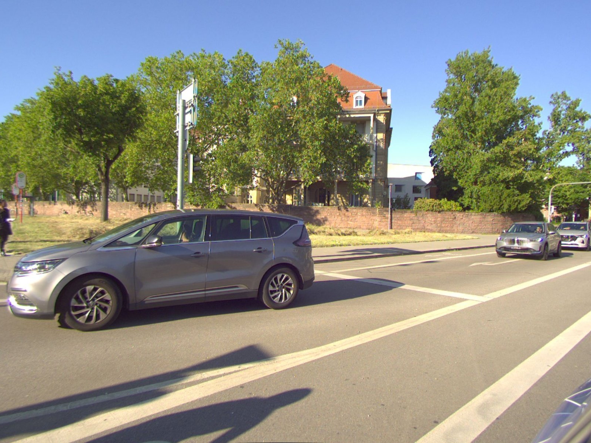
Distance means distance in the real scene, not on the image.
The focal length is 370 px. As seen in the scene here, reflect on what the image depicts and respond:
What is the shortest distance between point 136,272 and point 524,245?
627 inches

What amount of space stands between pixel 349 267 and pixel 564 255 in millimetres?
11793

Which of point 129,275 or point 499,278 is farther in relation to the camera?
point 499,278

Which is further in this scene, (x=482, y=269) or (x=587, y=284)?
(x=482, y=269)

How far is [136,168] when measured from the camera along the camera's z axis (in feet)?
159

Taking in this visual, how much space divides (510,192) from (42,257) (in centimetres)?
4345

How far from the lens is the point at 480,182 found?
138 ft

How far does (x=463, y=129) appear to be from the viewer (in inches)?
1884

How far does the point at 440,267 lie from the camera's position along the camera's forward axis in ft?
39.2

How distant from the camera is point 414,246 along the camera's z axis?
1881 cm

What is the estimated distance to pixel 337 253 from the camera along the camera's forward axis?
14596 millimetres

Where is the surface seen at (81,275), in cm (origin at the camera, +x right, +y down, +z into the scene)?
(-279, 67, 470)

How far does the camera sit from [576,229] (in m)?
22.0

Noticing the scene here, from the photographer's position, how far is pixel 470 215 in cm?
3871

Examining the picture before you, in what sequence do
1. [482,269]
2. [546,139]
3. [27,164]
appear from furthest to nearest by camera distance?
[27,164], [546,139], [482,269]

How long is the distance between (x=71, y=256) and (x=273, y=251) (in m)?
2.95

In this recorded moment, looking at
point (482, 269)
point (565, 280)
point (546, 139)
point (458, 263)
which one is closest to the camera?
point (565, 280)

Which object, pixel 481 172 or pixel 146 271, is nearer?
pixel 146 271

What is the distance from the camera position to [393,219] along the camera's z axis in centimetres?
3777

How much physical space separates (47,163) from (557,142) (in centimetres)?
6339

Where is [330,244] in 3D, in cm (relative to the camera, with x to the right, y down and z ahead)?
(164, 107, 1757)

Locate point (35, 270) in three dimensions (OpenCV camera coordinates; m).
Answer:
(-3.44, 0.63, 4.73)

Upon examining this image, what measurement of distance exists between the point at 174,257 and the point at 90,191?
66414 millimetres
